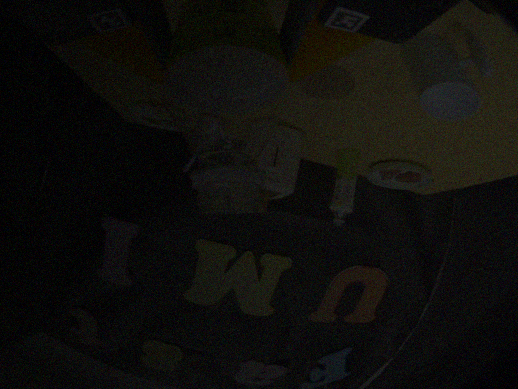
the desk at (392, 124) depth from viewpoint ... 395 mm
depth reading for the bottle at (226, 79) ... 90 mm
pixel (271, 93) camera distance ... 101 mm
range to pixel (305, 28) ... 79 mm
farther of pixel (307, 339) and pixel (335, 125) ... Pixel (307, 339)
